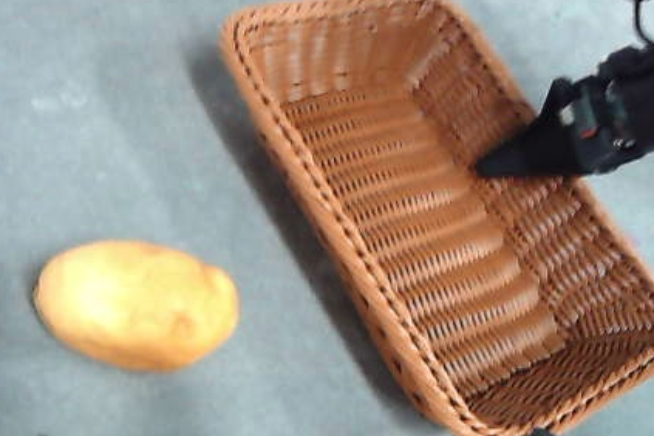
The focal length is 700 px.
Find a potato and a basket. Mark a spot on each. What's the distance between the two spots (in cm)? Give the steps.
Potato: pixel (132, 303), depth ≈ 30.9 cm
Basket: pixel (510, 308), depth ≈ 45.7 cm
Difference across the image ≈ 21.3 cm
Depth difference = 45.7 - 30.9 = 14.8 cm
Total distance = √(difference across the image² + depth difference²) = √(21.3² + 14.8²) = 25.9 cm
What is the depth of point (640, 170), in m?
0.607
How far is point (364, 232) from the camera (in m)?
0.446
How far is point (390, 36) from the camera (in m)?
0.492
